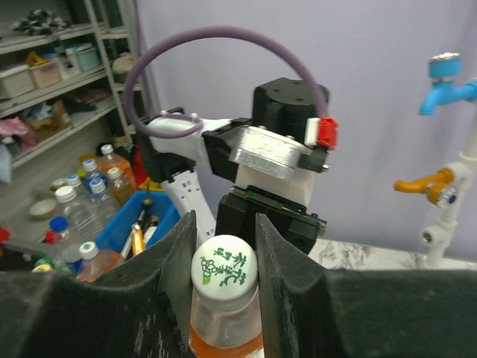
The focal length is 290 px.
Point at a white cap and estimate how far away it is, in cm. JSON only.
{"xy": [224, 271], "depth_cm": 11.3}
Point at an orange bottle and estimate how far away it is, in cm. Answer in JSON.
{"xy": [109, 160], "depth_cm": 92.2}
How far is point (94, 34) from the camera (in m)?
2.27
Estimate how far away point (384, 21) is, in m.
0.53
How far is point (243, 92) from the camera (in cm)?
68.5
